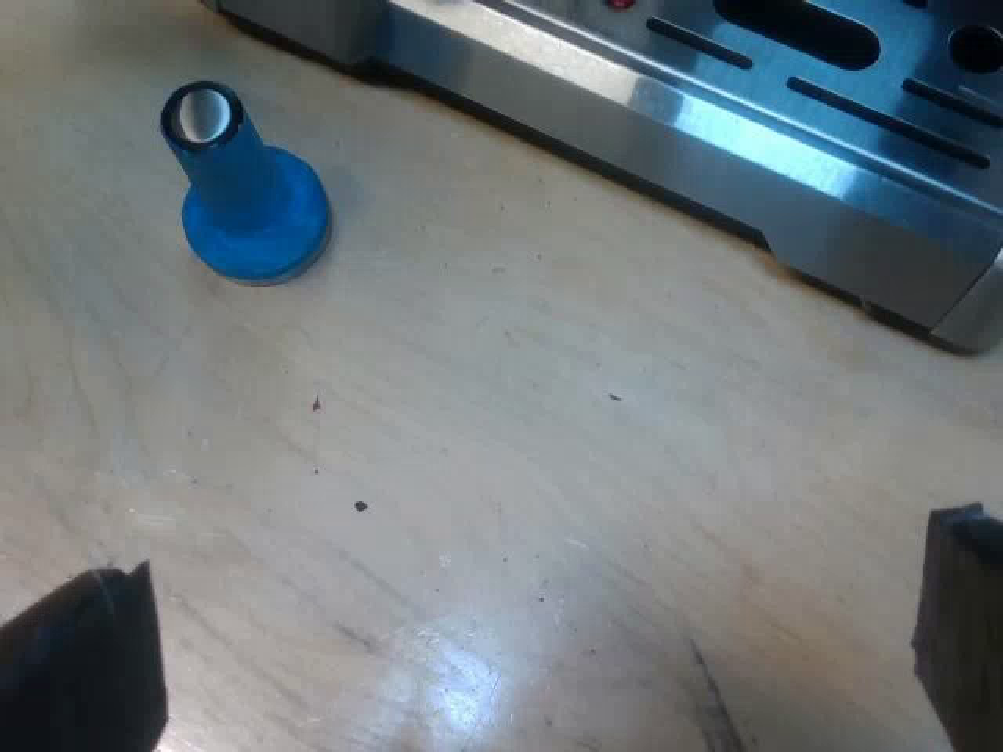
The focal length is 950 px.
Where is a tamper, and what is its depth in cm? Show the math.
Position in the image: (245, 188)
Edge pixels: (160, 119), (309, 265)
Size in pixels = √((309 - 160)² + (265 - 119)²) = 209 px
Actual size ≈ 7.2 cm
Depth = focal length × actual size / size in pixels = 950 × 7.2 / 209 = 32.7 cm
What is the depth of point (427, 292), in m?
0.343
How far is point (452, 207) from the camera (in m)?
0.353
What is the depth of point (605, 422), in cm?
32.8
